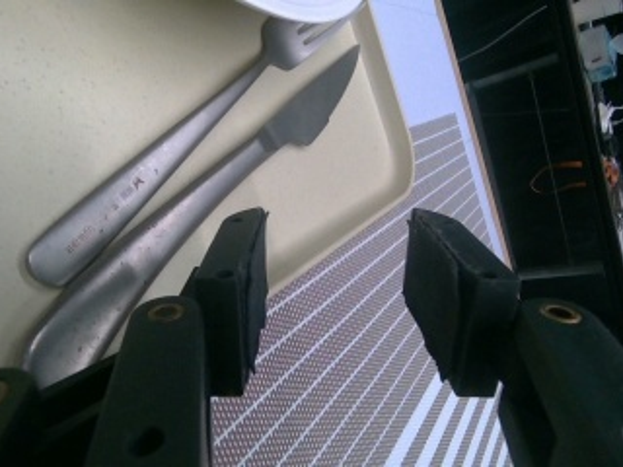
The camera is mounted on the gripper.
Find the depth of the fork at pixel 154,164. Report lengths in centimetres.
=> 13.0 centimetres
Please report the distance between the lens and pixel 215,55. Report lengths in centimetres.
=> 15.9 centimetres
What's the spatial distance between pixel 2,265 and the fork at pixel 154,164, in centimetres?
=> 5.0 centimetres
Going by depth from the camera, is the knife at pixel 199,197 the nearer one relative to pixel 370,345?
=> Yes
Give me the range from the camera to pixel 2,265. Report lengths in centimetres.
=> 9.6 centimetres
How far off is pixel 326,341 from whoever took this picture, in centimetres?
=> 18.8 centimetres
